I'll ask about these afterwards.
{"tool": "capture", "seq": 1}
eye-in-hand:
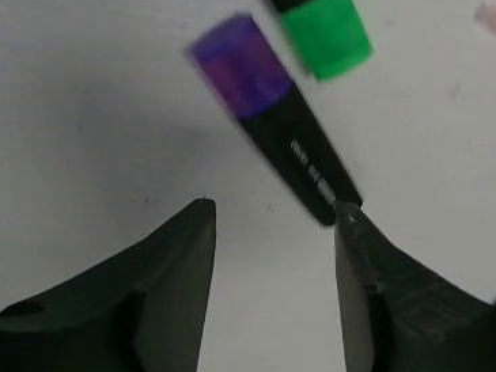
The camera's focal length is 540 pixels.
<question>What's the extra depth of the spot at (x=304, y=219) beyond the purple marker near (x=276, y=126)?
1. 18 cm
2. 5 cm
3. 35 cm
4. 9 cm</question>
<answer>2</answer>
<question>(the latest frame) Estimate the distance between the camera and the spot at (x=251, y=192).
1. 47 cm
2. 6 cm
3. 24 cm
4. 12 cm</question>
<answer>3</answer>
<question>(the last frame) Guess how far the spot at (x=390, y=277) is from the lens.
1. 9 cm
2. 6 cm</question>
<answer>1</answer>
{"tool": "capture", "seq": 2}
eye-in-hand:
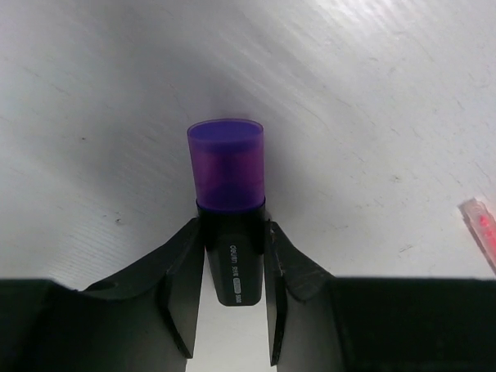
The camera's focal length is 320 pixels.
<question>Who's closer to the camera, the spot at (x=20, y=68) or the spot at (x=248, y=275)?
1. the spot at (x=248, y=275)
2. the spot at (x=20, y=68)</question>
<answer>2</answer>
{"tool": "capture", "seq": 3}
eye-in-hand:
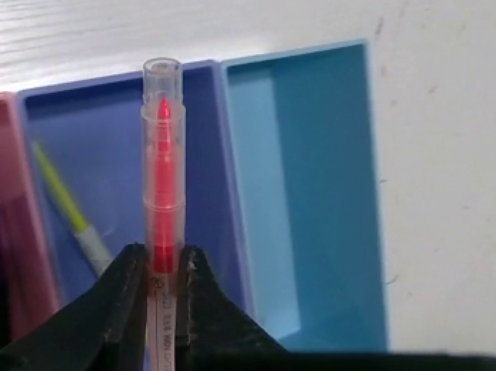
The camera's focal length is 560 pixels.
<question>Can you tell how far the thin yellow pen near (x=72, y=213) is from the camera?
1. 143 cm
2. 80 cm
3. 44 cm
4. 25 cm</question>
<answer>4</answer>
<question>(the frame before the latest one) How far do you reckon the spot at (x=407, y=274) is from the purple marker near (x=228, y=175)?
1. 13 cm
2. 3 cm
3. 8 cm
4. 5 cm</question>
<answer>1</answer>
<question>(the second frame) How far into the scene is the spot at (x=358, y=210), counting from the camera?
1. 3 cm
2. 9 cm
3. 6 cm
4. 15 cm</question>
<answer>4</answer>
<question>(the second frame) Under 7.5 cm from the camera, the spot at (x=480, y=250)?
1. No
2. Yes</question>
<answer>1</answer>
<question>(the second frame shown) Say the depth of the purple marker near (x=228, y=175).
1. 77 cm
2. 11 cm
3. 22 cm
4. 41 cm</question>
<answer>2</answer>
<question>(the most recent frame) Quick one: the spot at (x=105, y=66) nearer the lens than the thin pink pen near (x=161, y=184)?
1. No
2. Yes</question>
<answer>1</answer>
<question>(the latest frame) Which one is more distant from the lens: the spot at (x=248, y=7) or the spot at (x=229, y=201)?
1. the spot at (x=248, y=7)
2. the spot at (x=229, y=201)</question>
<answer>1</answer>
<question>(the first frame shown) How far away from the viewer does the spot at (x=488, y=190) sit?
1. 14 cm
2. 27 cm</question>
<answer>2</answer>
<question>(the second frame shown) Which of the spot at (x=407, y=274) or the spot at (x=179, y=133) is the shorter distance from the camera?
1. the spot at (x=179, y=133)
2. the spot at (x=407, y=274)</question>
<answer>1</answer>
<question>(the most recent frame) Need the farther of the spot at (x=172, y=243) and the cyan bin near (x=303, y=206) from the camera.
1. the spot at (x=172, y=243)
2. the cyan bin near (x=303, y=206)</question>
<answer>2</answer>
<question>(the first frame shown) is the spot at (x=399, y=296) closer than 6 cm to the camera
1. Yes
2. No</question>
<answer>2</answer>
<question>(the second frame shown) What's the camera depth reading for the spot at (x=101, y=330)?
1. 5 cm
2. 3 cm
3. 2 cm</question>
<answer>1</answer>
